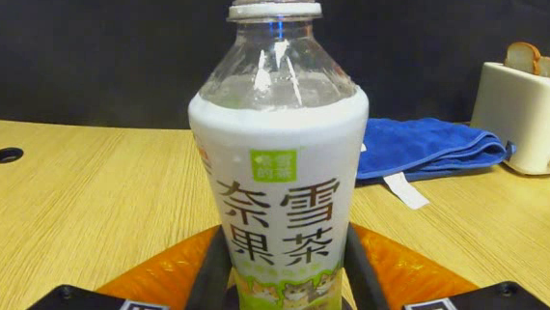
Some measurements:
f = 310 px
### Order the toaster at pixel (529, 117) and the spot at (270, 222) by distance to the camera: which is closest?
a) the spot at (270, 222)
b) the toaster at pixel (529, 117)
a) the spot at (270, 222)

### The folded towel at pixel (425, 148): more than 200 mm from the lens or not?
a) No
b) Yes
b) Yes

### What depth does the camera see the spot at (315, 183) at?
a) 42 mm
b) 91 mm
b) 91 mm

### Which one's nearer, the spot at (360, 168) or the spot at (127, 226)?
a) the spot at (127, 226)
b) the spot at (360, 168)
a) the spot at (127, 226)

